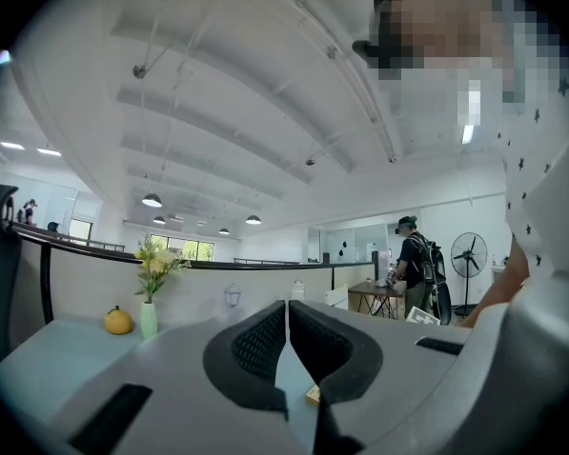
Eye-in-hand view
Report the point-to-point distance between the surface at column 178, row 111 and the surface at column 199, row 208.
Answer: roughly 397 cm
Report the point-to-point distance between the surface at column 216, row 247 and the surface at column 214, row 105.
Answer: roughly 432 cm
Report the point-to-point distance between the surface at column 167, row 192 and the surface at column 331, row 184.
Answer: roughly 563 cm
i need the depth for the surface at column 199, row 208
Answer: 537 cm from the camera.
For this image, determine the depth of the surface at column 178, row 111.
Answer: Around 198 cm.
